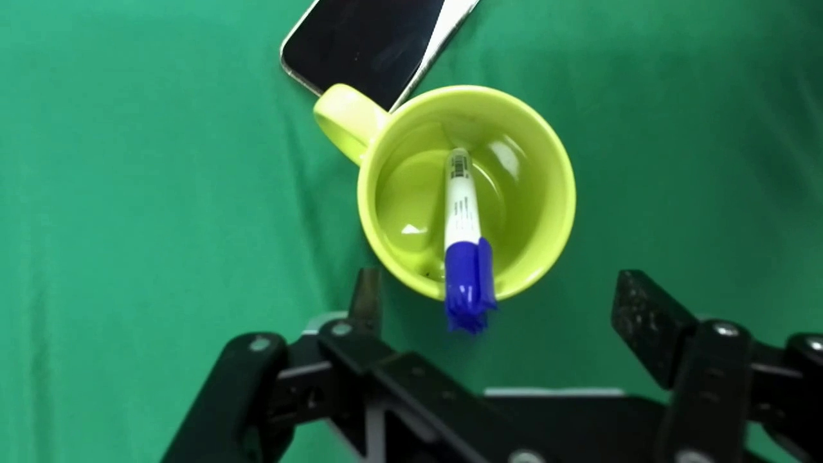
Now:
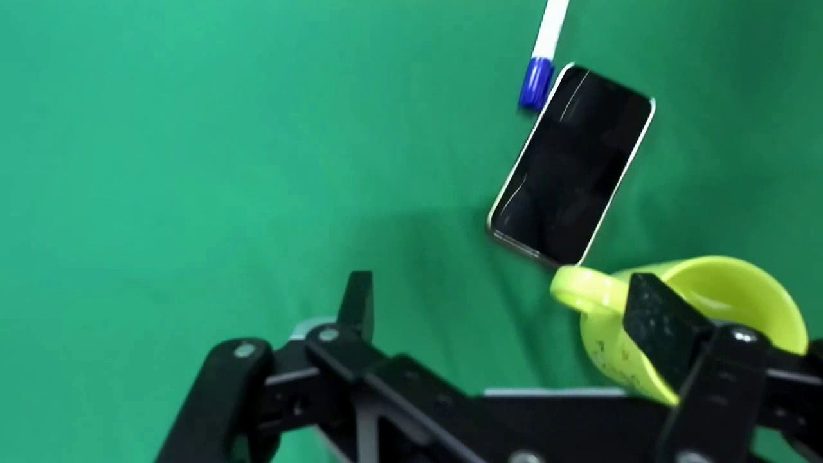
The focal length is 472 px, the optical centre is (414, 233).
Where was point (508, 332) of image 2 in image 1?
[284, 194]
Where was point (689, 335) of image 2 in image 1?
on the gripper
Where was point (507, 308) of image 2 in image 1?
[287, 166]
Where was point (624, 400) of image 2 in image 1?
on the gripper
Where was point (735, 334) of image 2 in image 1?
on the gripper
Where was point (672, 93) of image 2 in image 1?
out of view
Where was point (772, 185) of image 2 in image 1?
[635, 68]
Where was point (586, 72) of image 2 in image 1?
out of view
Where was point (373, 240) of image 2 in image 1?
[127, 54]
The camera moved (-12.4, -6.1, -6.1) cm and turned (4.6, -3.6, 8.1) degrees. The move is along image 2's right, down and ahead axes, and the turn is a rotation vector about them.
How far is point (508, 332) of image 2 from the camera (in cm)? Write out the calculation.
In image 1: (284, 194)
Lens distortion: small
With the camera's turn undone = (284, 194) rotated by (-4.6, 3.6, -8.1) degrees = (314, 248)
Shift in x = 314 − 508 = -194 px
Pixels from centre = 314 − 414 = -100 px
Depth = (focal length × move right − pixels from centre × move ahead) / shift = (472 × (-12.4) − (-100) × (-6.1)) / (-194) = (-5852.8 − 610) / (-194) = -6462.8 / (-194) = 33.3 cm
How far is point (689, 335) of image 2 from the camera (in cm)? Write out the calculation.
In image 1: it moves with the camera, so can't triangulate
Depth ≈ 12.6 cm
